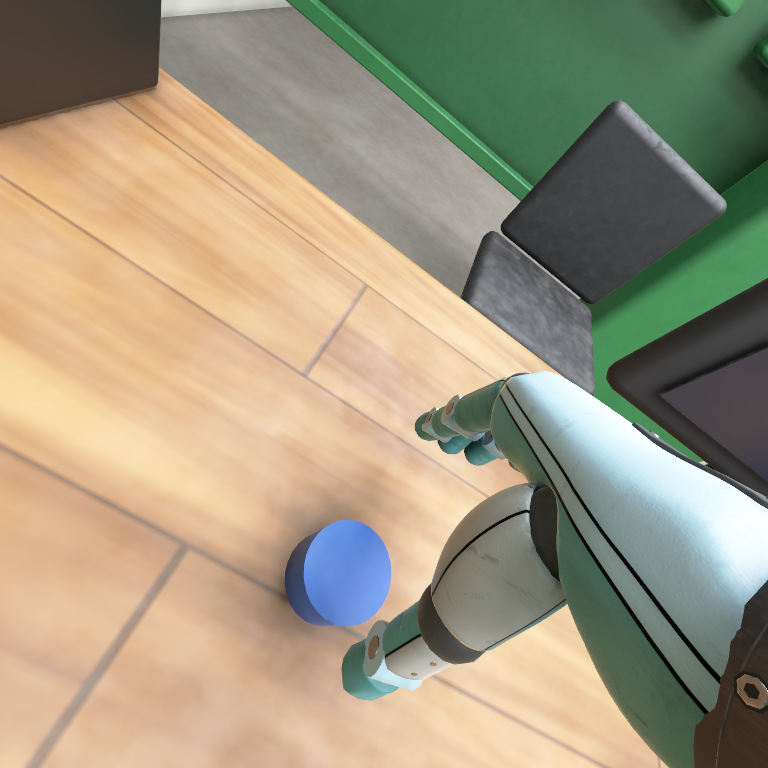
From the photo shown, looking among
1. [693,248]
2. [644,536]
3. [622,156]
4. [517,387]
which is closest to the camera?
[644,536]

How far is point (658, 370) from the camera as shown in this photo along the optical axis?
301 mm

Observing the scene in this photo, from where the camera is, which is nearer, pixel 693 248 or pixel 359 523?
pixel 359 523

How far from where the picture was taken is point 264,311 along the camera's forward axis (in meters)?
0.268

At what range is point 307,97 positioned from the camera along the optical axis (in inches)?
86.96

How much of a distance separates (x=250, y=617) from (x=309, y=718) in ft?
0.168

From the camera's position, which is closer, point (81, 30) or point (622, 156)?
point (81, 30)

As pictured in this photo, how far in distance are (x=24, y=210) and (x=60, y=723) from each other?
254mm

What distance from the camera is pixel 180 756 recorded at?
14.7 centimetres

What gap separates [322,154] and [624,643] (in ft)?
7.646

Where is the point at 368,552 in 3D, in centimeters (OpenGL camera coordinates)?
(-0.8, -8.5, -19.1)

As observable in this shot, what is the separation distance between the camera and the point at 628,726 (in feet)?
0.826

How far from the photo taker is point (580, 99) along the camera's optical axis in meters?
1.600

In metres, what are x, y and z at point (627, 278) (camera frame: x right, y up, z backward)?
(0.816, 0.354, -1.272)

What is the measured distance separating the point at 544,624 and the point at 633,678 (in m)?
0.238

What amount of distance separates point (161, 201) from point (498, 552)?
0.309m

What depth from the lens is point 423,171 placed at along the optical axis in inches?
98.28

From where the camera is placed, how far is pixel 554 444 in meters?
0.096

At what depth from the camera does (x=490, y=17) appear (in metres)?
1.519

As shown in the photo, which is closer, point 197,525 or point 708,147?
point 197,525

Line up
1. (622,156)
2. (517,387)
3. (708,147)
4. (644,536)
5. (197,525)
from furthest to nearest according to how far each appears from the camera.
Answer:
1. (708,147)
2. (622,156)
3. (197,525)
4. (517,387)
5. (644,536)

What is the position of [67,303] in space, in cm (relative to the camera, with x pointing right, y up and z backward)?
(-17.2, 4.4, -20.6)

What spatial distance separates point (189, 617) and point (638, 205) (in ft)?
4.639
